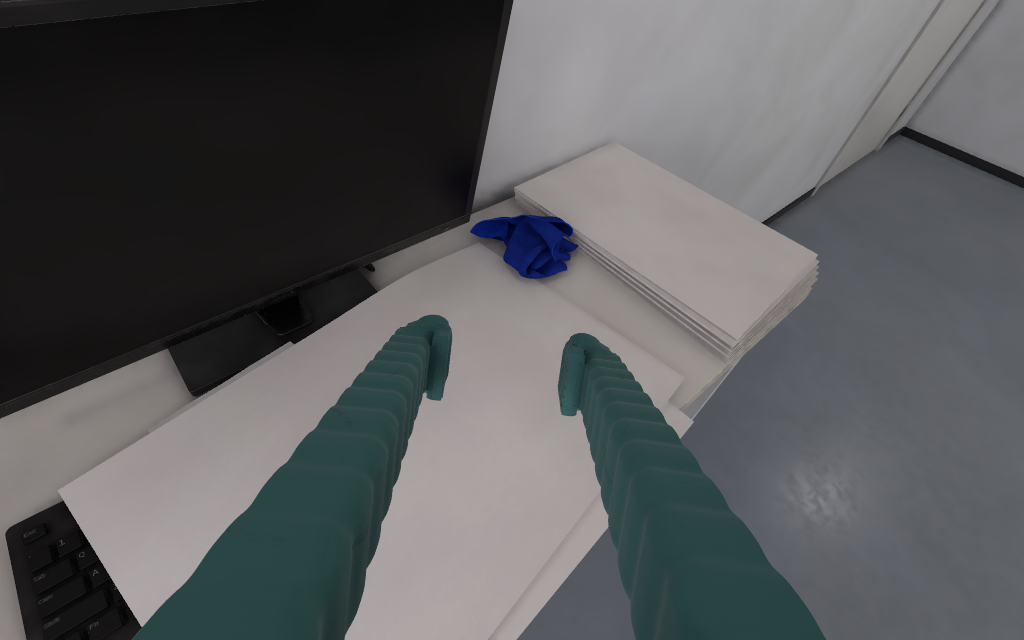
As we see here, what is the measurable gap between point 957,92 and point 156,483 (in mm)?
3895

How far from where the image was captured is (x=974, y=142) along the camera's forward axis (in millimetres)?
2718

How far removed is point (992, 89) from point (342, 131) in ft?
12.04

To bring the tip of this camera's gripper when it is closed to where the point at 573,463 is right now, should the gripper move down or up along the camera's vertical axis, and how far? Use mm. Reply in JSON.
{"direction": "down", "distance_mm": 115}

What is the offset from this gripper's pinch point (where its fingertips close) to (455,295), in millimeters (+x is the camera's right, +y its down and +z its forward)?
(-65, -58, 282)

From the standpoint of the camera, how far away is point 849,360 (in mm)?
1642

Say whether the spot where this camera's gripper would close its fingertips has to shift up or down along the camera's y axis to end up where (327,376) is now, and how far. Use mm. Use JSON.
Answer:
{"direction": "down", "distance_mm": 31}

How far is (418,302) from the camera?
0.56 metres

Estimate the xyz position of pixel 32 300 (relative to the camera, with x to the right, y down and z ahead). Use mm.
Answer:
(-346, -14, 342)

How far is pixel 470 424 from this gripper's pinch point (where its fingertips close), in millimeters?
194

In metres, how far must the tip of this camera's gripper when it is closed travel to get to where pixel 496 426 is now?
0.20

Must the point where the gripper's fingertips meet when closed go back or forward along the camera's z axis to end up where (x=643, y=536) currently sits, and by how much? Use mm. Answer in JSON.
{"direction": "back", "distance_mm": 190}

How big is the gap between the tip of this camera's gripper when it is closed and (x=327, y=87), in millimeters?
256

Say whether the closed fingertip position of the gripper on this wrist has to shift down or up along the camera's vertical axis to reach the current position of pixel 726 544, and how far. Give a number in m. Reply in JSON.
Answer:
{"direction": "down", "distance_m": 0.019}

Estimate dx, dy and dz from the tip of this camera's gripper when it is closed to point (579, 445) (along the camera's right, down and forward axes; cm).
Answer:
(7.3, 10.0, 18.2)

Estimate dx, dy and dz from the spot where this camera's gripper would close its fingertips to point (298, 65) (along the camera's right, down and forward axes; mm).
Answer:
(-148, -209, 37)

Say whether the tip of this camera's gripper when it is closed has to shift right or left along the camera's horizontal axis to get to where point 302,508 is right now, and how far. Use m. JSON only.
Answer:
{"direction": "left", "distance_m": 0.037}

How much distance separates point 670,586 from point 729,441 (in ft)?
4.78

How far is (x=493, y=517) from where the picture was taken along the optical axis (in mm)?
428

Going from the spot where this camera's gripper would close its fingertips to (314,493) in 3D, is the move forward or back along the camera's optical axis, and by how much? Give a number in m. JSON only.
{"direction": "back", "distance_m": 0.205}
